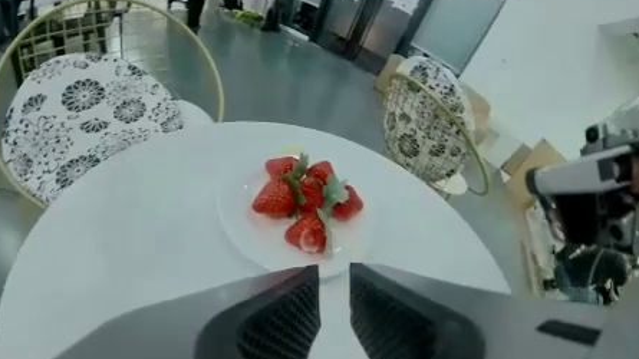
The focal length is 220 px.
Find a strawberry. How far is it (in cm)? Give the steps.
Location: (306, 234)
Edges: (286, 231), (326, 231)
Size in the image = 326 - 286 = 40 px
True size: about 3.3 cm
Distance = focal length * true size / size in the image = 220 * 3.3 / 40 = 18.1 cm
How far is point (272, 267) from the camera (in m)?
0.149
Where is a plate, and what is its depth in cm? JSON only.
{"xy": [252, 231], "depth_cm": 16.4}
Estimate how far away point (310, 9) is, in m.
3.397
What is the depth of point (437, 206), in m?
0.294
